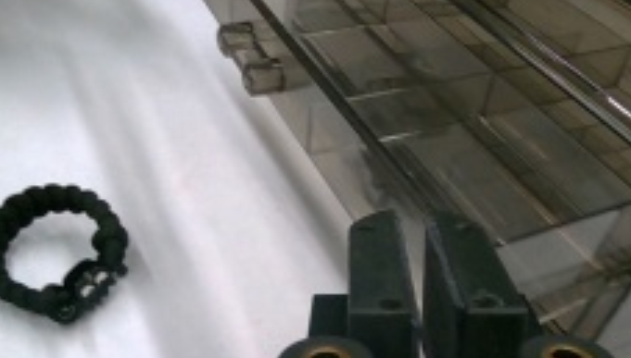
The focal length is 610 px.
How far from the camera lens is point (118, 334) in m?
0.211

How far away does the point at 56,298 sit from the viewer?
204 millimetres

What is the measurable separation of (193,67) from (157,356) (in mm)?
191

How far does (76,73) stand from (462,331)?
30.6 cm

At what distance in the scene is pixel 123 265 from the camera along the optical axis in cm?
22.8

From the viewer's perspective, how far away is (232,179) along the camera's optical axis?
0.917 ft

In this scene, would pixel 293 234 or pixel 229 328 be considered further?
pixel 293 234

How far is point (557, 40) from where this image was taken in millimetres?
313

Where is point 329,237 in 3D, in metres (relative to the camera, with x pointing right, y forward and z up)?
(0.006, 0.257, -0.025)

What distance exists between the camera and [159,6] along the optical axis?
0.404 metres

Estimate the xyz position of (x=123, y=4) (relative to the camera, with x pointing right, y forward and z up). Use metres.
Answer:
(-0.121, 0.400, 0.110)

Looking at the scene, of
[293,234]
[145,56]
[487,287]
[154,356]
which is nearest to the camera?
[487,287]

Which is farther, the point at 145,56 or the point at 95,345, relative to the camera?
the point at 145,56

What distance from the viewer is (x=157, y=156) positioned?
287 mm

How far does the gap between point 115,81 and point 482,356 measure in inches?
11.64

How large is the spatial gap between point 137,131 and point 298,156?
0.258 feet

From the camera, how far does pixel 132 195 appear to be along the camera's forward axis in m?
0.266

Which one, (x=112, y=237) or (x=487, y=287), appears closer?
(x=487, y=287)

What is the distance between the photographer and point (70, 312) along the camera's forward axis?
0.669ft

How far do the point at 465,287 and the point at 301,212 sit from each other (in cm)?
19.0

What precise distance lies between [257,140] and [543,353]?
24.6 centimetres

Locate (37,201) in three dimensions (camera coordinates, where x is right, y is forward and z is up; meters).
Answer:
(-0.103, 0.233, -0.009)

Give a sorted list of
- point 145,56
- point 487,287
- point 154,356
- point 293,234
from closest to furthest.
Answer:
point 487,287, point 154,356, point 293,234, point 145,56
